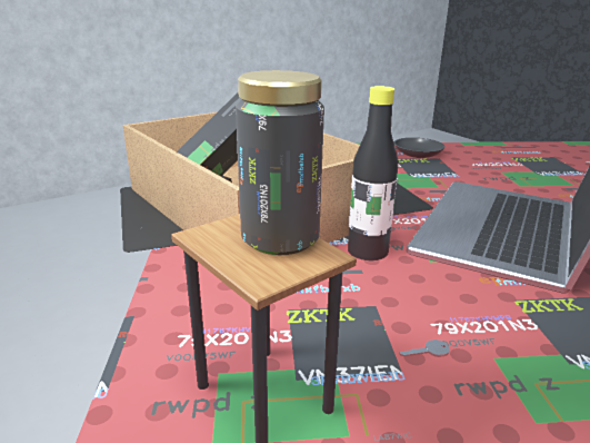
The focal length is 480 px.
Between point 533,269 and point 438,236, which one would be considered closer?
point 533,269

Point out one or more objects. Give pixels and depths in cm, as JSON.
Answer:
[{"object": "laptop", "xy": [536, 224], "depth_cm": 75.8}, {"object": "bottle", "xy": [373, 181], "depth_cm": 62.1}, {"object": "jar", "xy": [280, 159], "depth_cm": 32.1}, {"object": "bowl", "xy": [419, 146], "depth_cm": 115.7}]

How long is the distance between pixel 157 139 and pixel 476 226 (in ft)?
1.90

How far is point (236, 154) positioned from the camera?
2.590 ft

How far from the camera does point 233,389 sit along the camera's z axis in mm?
450

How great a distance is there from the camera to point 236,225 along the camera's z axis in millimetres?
404

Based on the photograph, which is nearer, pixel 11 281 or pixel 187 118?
pixel 187 118

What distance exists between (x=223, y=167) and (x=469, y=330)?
454 millimetres

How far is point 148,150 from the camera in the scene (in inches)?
30.79

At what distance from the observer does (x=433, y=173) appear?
1009 mm

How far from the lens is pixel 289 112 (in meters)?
0.31

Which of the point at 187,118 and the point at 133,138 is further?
the point at 187,118

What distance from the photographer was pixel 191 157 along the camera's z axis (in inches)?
27.83

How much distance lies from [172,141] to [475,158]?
2.222ft

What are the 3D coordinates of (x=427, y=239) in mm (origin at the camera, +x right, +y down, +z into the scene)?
(196, 27, 705)

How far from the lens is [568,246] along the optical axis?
0.69m

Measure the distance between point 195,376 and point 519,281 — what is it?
42.8 centimetres

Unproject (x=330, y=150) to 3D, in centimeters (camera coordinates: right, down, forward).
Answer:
(6.0, -12.0, 81.1)
